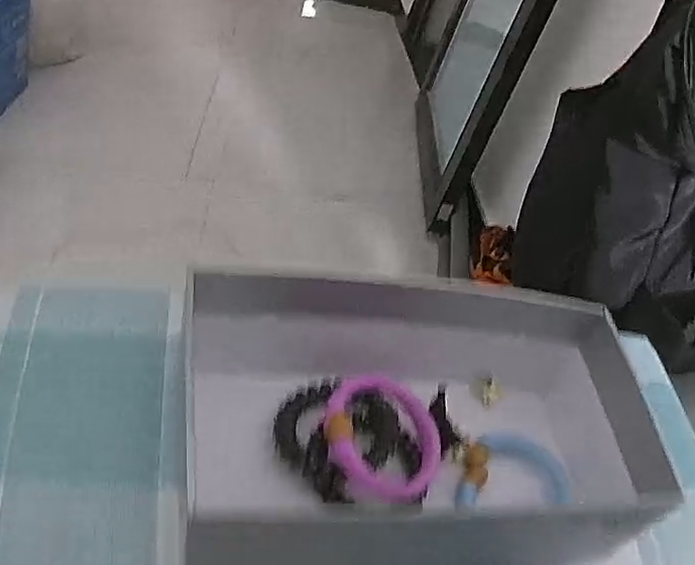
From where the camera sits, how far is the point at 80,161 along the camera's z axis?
1087 millimetres

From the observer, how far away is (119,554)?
0.194m

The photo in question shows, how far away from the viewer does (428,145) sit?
1.389 metres

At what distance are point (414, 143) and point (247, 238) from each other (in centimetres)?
58.2

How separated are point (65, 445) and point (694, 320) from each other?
1.435ft

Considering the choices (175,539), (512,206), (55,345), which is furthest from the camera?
(512,206)

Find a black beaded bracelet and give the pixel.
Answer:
(300,449)

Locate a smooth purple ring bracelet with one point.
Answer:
[383,443]

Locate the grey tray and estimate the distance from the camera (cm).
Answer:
[393, 554], 19.0 cm

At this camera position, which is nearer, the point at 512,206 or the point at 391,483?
the point at 391,483

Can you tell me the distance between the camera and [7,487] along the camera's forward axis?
0.653 ft

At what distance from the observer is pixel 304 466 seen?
229 millimetres

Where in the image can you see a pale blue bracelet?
(535, 458)

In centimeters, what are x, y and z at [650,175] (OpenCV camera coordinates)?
(22.9, -9.5, 43.8)

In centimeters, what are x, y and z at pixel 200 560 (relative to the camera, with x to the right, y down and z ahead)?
(-4.6, 8.3, 17.2)

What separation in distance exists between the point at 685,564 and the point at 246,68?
5.057ft

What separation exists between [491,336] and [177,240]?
793 millimetres

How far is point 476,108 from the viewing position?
3.323 ft

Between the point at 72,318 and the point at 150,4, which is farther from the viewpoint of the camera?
the point at 150,4

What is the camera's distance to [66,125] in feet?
3.853

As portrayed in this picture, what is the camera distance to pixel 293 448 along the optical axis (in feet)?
0.767
